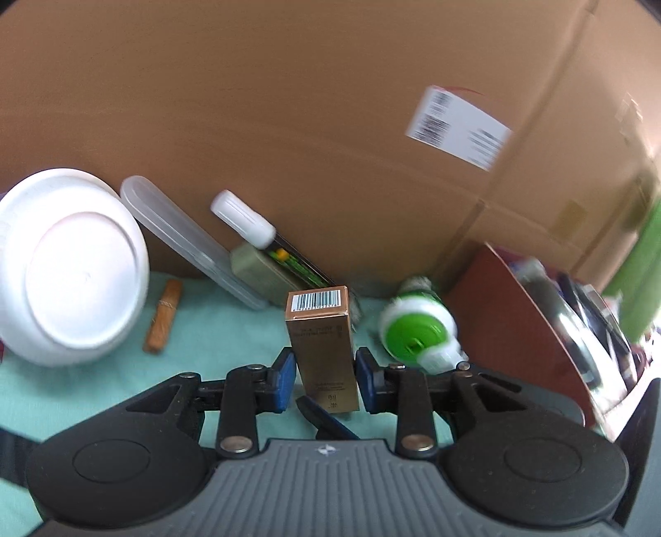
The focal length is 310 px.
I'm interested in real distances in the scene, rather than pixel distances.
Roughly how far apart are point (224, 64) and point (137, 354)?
186mm

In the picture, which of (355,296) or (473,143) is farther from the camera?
(355,296)

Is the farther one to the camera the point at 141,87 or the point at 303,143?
the point at 303,143

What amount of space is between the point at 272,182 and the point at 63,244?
139mm

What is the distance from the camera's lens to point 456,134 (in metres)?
0.20

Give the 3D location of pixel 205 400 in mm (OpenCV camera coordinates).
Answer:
(-40, 40, 92)

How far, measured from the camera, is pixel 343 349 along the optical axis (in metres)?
0.13

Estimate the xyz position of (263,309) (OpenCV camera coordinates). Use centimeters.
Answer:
(-4.9, 2.2, 24.2)

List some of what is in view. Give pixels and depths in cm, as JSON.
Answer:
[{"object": "small brown wooden clip", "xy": [164, 315], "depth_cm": 19.0}, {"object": "big brown cardboard carton", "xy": [289, 124], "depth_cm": 17.2}, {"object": "green-and-white round reel", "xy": [417, 334], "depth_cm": 24.3}, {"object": "teal desk cover", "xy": [103, 380], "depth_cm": 14.6}, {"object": "red-brown box", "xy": [515, 317], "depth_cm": 22.2}]

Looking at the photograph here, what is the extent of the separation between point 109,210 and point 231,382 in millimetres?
103

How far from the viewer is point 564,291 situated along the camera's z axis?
24.0cm

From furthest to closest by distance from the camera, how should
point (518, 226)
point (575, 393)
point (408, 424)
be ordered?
1. point (518, 226)
2. point (575, 393)
3. point (408, 424)

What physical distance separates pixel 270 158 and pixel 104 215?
110 millimetres

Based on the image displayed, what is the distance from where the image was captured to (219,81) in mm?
142

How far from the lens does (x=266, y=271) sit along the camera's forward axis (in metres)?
0.22

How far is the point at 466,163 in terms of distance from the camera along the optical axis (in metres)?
0.22

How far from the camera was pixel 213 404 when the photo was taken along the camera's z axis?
9.3 cm

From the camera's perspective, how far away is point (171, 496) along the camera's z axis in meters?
0.04
